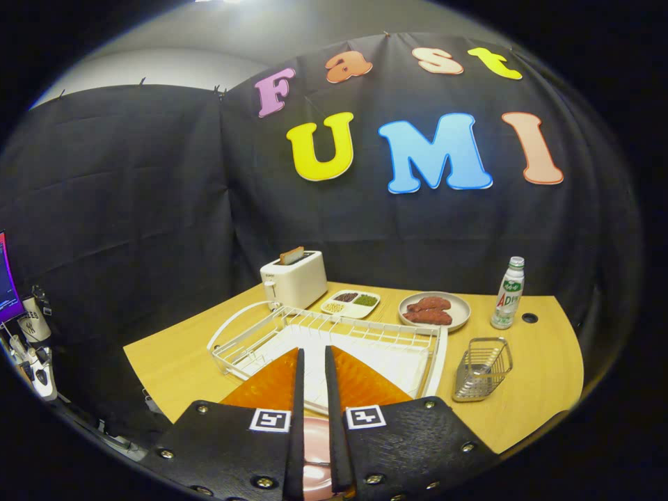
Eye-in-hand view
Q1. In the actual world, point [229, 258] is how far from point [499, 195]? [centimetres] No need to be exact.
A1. 126 cm

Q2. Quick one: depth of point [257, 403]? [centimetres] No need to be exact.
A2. 7 cm

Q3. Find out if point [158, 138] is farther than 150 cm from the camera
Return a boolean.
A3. false

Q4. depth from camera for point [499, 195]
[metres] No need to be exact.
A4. 0.56 m

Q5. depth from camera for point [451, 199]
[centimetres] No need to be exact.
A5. 66 cm

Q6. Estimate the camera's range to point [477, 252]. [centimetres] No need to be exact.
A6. 64 cm

